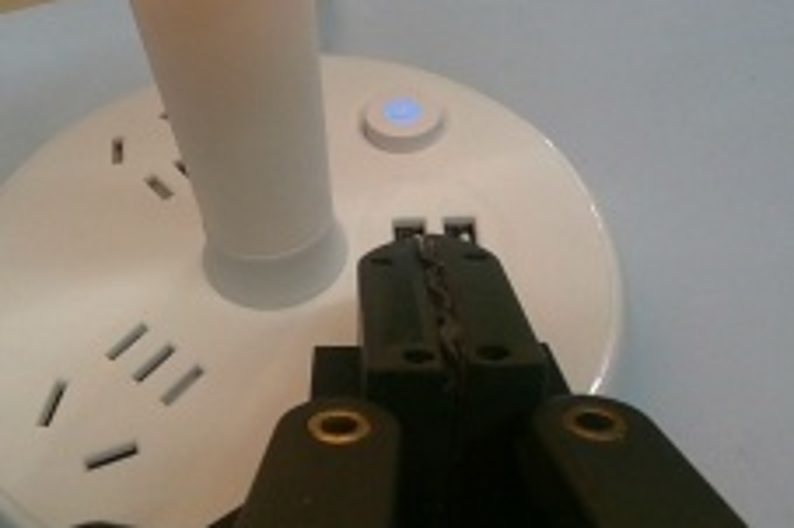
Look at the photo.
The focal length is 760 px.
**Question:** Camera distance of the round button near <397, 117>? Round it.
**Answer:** ~0.15m

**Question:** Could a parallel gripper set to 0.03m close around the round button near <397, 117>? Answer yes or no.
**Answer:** yes

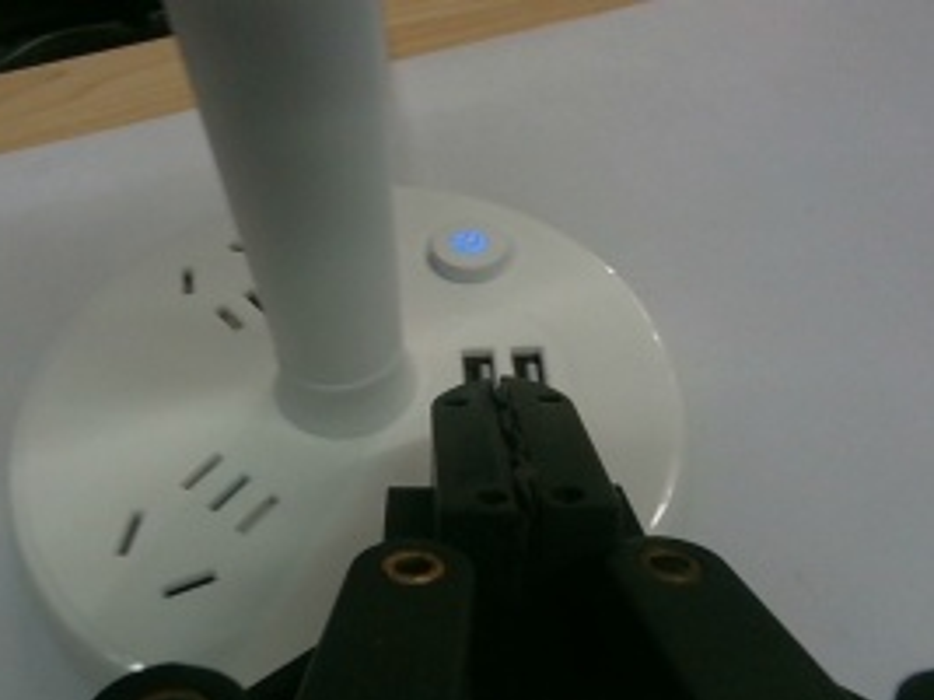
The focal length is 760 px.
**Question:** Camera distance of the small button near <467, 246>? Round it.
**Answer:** ~0.15m

